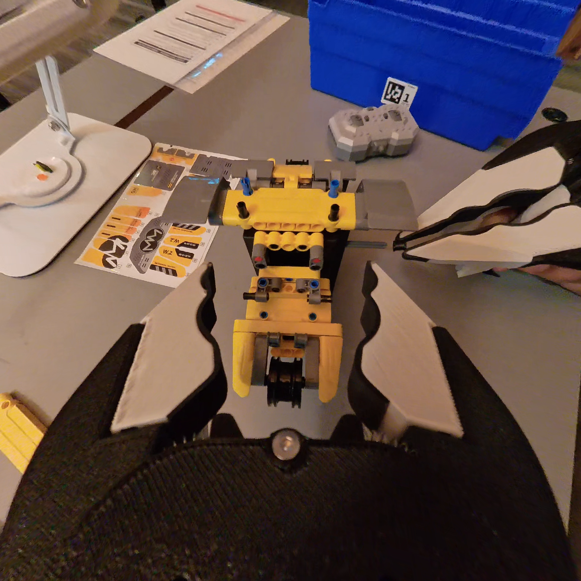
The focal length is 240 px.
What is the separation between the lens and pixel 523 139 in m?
0.15

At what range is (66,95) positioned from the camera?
36.4 cm

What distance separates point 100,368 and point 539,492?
0.361 ft

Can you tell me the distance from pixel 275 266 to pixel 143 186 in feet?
0.81

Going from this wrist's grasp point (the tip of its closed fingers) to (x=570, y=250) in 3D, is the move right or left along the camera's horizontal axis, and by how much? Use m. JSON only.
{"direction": "right", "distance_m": 0.153}

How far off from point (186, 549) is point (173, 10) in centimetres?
74.8

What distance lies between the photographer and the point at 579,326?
23.3cm

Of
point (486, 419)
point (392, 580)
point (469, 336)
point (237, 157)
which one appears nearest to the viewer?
point (392, 580)

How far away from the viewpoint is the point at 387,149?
305mm

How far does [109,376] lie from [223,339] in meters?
0.16

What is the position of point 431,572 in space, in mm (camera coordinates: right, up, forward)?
(22, -43, 37)

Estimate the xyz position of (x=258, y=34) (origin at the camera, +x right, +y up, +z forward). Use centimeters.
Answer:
(-5.7, 45.6, 43.5)

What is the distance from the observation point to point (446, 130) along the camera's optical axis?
324 millimetres

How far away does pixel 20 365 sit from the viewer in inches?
8.46

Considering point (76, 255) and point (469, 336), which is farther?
point (76, 255)

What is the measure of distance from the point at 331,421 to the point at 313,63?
45.0 centimetres

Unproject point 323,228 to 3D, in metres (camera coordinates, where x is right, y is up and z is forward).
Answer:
(0.019, 0.036, 0.142)

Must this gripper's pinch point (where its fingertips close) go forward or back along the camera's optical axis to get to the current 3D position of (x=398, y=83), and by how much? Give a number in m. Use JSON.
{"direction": "forward", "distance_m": 0.157}

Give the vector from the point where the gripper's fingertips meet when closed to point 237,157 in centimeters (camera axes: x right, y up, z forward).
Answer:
(-6.9, 15.9, 16.5)

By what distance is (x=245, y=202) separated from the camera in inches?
5.39

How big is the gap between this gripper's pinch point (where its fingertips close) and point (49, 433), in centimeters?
12.1

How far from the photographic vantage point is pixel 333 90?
1.174 ft

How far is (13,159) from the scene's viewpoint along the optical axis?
303 mm

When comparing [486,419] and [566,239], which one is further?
[566,239]

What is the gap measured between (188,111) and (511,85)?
15.54 inches

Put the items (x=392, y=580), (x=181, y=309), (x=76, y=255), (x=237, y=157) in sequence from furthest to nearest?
(x=237, y=157), (x=76, y=255), (x=181, y=309), (x=392, y=580)

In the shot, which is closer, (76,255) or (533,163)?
(533,163)
